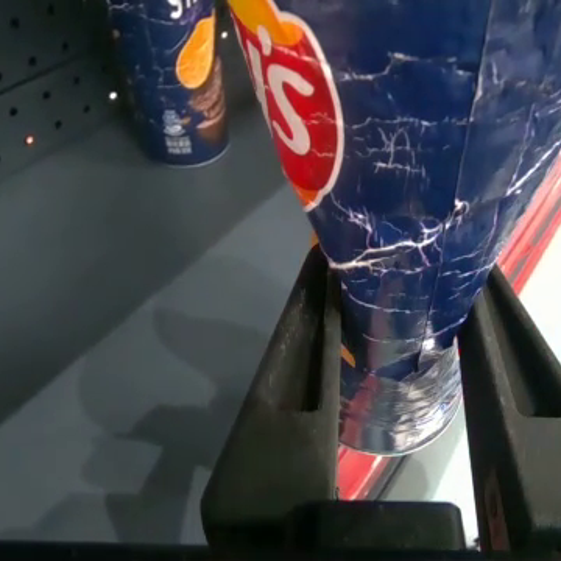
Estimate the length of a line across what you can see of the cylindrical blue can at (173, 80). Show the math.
Actual size ~ 5.9 cm
Endpoints: (127, 85), (220, 75)
Apparent size = sqrt((220 - 127)**2 + (85 - 75)**2) = 94 px
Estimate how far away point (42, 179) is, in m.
0.35
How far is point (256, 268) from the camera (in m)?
0.33
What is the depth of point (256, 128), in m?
0.41
